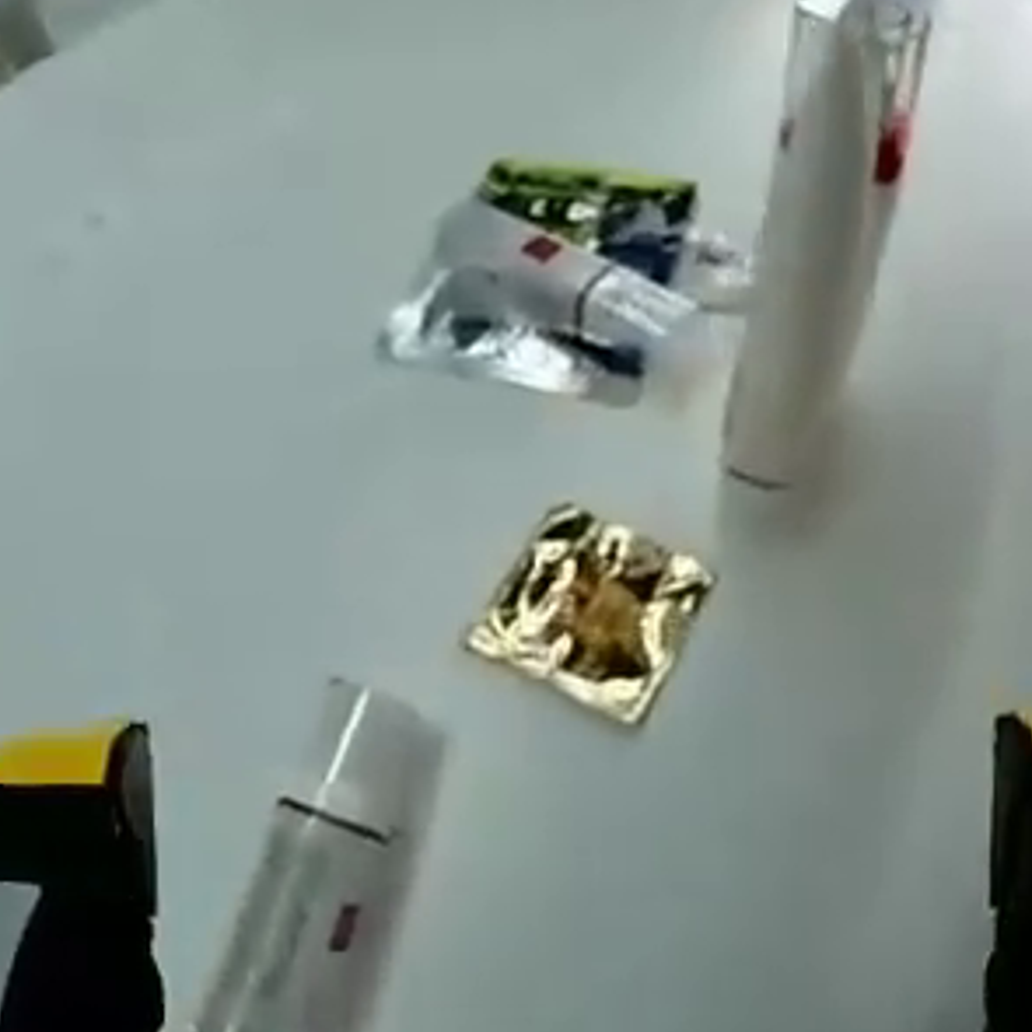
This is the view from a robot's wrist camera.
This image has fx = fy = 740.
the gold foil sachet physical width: 6.3cm.
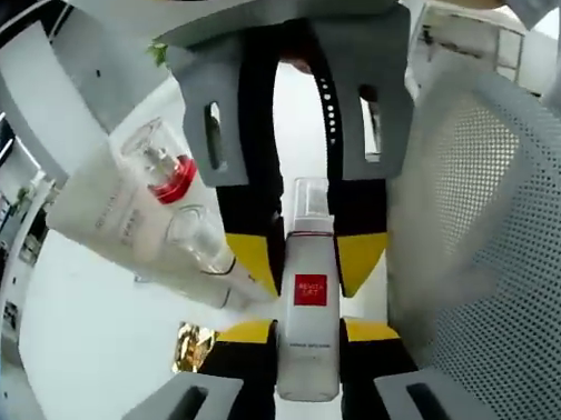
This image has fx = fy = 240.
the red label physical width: 1.5cm.
